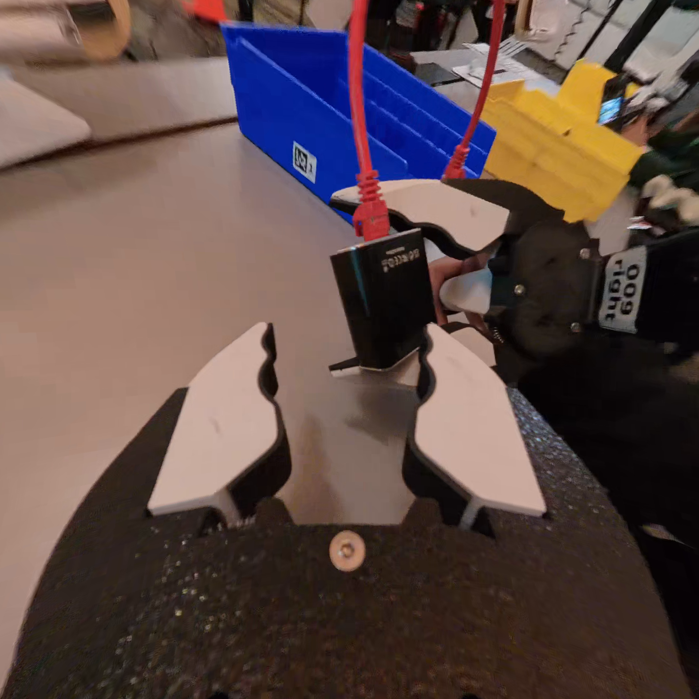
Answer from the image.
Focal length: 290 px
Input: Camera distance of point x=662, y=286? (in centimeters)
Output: Approx. 12.2 cm.
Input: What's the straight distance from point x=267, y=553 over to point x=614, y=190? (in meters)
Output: Approx. 0.676 m.
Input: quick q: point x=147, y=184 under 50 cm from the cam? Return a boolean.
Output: True
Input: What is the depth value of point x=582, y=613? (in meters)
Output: Approx. 0.044 m.
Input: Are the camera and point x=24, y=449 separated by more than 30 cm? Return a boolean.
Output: False
